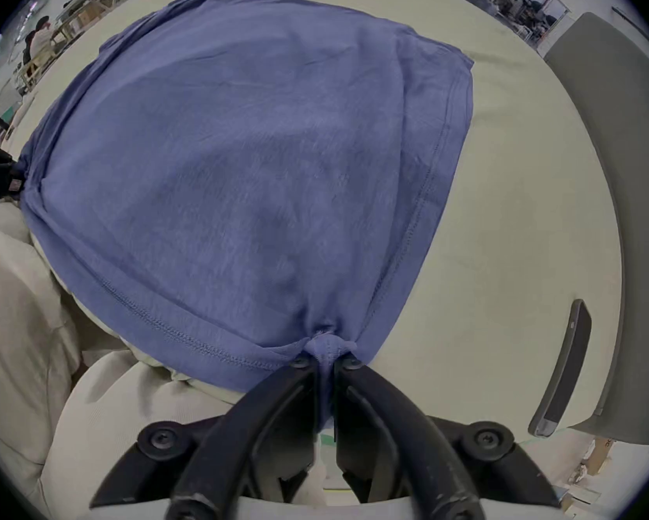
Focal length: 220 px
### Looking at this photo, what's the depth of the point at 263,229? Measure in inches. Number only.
12.4

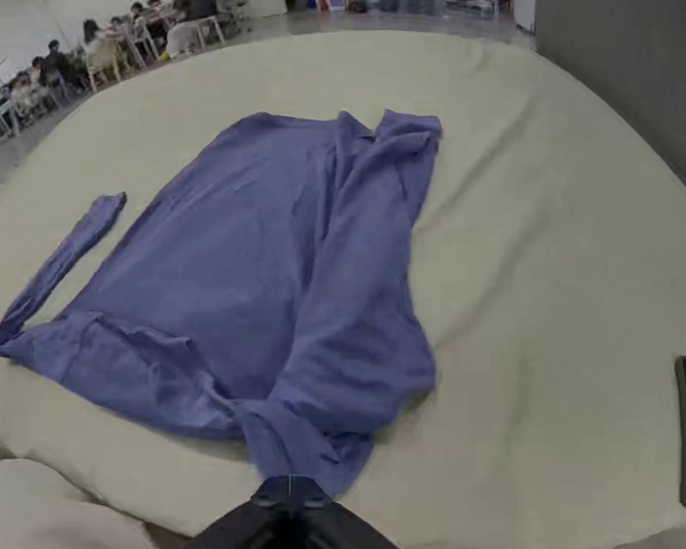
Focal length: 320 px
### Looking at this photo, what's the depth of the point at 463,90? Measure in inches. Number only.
23.2

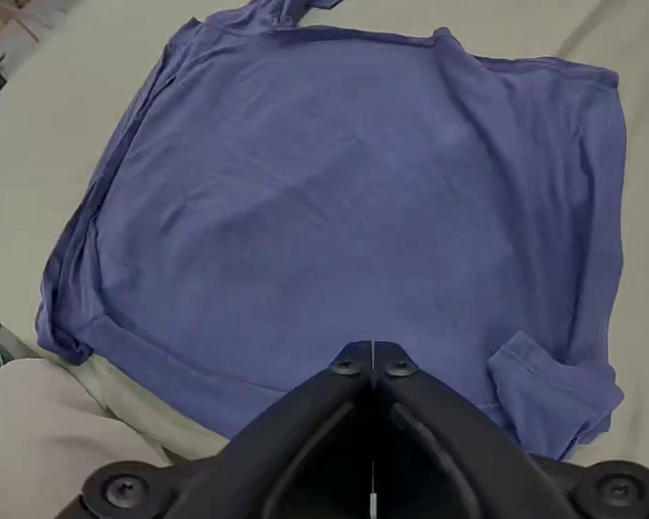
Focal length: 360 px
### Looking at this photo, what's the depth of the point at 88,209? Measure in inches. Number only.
13.3

